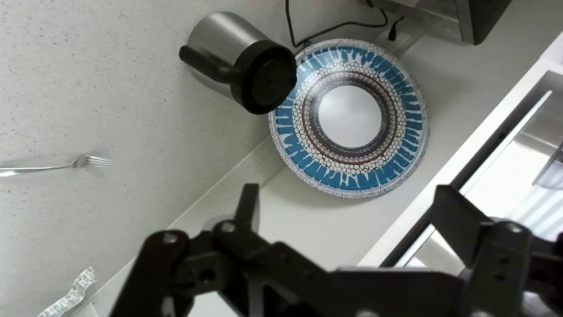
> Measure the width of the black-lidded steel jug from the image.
130mm.
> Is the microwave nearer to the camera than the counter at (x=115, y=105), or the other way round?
The counter.
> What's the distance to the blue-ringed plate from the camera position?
847mm.
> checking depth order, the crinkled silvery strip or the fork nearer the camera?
The fork.
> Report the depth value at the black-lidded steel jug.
541mm.
